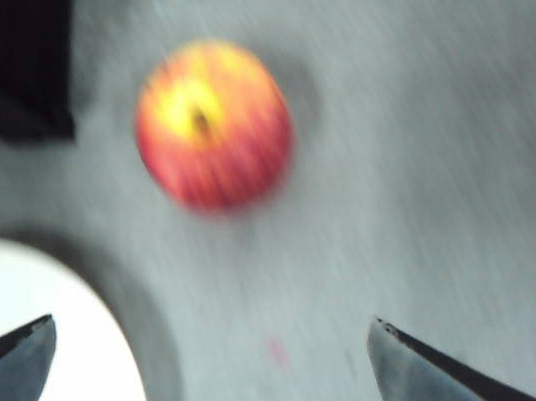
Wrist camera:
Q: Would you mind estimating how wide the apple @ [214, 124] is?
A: 6.7 cm.
